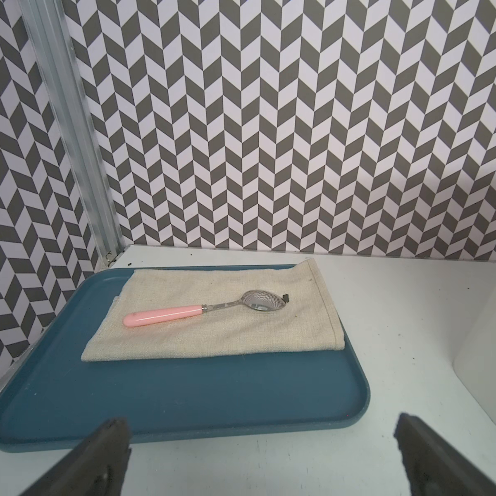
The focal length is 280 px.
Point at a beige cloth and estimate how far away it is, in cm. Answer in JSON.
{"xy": [239, 329], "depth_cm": 29.5}
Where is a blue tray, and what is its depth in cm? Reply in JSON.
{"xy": [181, 398], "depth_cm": 24.5}
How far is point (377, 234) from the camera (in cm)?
49.1
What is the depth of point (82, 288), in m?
0.366
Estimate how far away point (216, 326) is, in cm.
30.2
